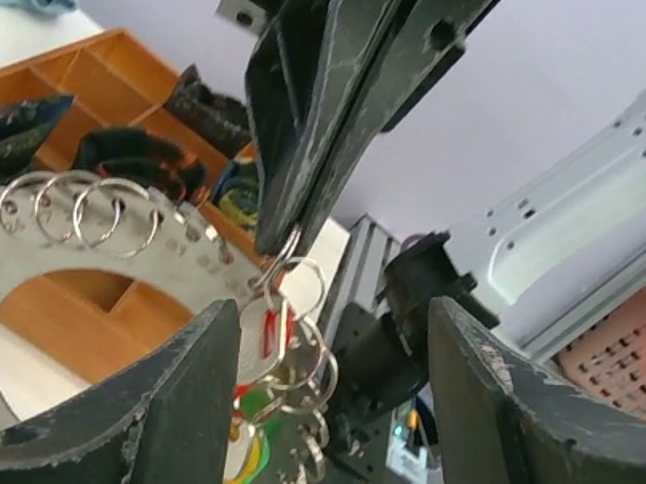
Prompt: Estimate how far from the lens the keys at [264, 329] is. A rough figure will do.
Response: From where the picture was taken, the keys at [264, 329] is about 7 in away.

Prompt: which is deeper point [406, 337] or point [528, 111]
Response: Looking at point [406, 337] and point [528, 111], the one further back is point [528, 111].

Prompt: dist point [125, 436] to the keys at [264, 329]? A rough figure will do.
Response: Measured point to point, point [125, 436] and the keys at [264, 329] are 4 in apart.

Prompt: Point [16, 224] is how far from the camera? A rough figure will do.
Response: The distance between the lens and point [16, 224] is 7 in.

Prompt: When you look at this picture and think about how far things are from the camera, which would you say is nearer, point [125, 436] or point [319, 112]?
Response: Of the two, point [125, 436] and point [319, 112], the one nearest the camera is point [125, 436].

